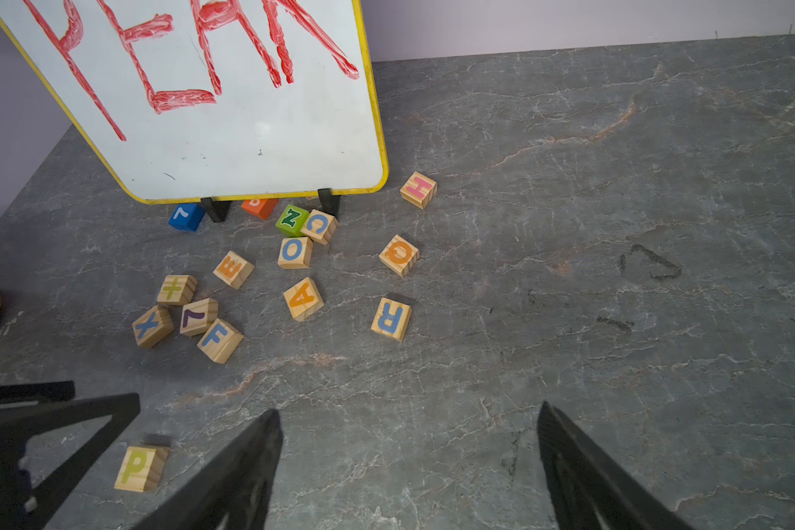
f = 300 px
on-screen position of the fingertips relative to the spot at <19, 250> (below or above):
below
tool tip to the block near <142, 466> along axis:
3.5 inches
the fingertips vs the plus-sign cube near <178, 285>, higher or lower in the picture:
lower
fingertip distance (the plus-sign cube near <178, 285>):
13.5 inches
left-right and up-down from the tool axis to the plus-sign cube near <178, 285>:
left by 10.0 inches / down by 3.3 inches
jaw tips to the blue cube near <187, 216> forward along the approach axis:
11.0 inches
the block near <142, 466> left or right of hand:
left
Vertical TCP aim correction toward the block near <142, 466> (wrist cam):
down
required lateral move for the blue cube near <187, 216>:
left
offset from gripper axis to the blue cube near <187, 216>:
left by 10.8 inches / down by 1.2 inches
